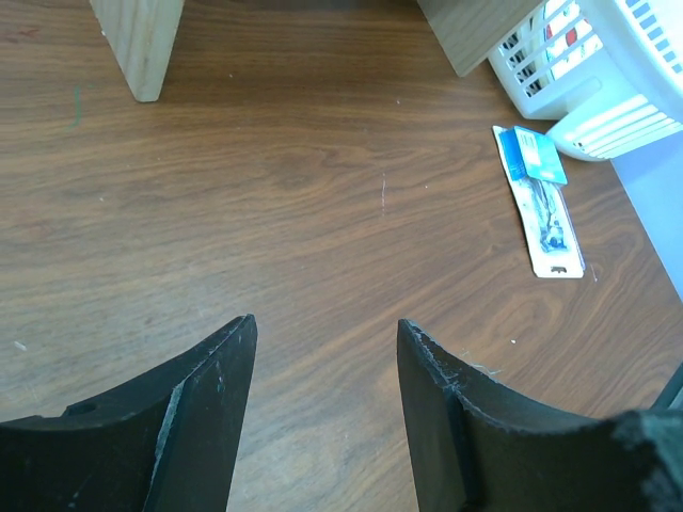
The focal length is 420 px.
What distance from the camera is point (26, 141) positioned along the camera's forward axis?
0.785 ft

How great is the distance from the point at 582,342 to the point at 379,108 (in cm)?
34.7

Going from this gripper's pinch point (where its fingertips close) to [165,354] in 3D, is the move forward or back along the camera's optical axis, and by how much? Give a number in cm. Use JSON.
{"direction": "forward", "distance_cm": 9.4}

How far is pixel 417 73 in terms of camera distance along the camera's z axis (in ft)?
1.549

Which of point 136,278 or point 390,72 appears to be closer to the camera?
point 136,278

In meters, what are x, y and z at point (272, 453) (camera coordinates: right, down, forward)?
(-0.047, 0.120, 0.256)

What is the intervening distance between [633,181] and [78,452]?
0.867m

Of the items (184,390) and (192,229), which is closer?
(184,390)

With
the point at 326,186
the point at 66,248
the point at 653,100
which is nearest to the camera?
the point at 66,248

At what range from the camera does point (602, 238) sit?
1.907ft

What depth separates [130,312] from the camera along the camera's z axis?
9.43 inches

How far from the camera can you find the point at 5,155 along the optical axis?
0.232 m

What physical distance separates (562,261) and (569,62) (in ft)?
0.803

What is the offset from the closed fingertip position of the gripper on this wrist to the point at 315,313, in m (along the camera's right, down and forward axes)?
(-0.016, 0.015, 0.155)

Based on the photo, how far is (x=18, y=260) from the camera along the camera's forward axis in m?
0.219

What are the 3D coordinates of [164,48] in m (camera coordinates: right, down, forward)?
(-0.109, -0.126, 0.245)

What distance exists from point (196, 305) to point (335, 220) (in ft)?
0.431

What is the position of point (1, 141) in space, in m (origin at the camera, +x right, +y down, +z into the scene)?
(-0.196, -0.067, 0.233)

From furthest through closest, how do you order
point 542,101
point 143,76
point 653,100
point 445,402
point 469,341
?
point 542,101
point 653,100
point 469,341
point 143,76
point 445,402

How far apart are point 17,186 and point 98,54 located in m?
0.111

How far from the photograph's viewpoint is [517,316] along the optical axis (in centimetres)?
42.4

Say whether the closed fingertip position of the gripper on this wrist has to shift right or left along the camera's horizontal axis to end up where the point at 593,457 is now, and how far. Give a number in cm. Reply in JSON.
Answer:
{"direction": "right", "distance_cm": 3.2}

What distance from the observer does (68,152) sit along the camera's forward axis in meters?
0.250

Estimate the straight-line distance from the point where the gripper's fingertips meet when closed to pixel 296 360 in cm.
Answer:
14.5

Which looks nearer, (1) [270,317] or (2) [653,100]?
(1) [270,317]

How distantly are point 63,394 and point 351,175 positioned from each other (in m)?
0.258

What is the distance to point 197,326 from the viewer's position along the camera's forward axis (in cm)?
25.7
